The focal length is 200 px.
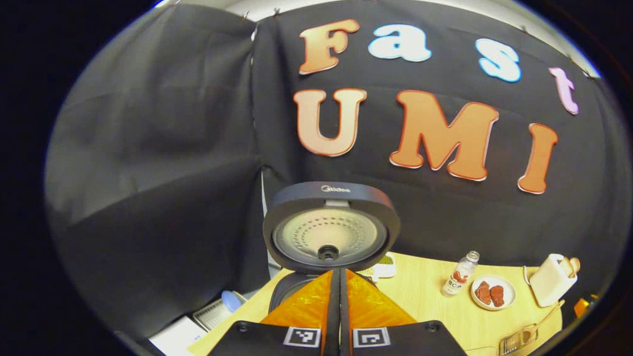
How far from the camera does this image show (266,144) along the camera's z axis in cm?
98.5

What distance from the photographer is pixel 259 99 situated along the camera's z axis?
91.0 centimetres

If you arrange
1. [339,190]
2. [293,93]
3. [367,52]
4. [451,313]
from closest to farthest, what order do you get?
[339,190] < [451,313] < [367,52] < [293,93]

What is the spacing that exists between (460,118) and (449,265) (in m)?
0.622

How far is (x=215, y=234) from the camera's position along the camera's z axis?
2.568 feet

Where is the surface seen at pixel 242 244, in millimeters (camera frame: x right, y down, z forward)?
(-414, 402, 970)

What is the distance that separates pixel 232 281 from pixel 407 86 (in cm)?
136.0

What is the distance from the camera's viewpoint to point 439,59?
1.518 feet

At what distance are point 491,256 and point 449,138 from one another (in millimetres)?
567

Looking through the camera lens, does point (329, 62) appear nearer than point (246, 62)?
Yes

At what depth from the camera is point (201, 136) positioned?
682 mm

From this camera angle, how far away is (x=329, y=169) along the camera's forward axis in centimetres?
81.4

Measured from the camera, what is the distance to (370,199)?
247 mm

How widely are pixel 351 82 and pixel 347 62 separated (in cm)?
10.7

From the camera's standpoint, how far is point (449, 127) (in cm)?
51.5

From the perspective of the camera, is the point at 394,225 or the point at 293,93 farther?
the point at 293,93

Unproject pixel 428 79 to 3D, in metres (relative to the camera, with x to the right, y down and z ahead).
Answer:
(0.362, -0.388, 0.509)

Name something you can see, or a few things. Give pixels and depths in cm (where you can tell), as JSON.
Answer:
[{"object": "holder", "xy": [519, 339]}, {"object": "raised lid", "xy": [331, 227], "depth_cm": 31.0}]
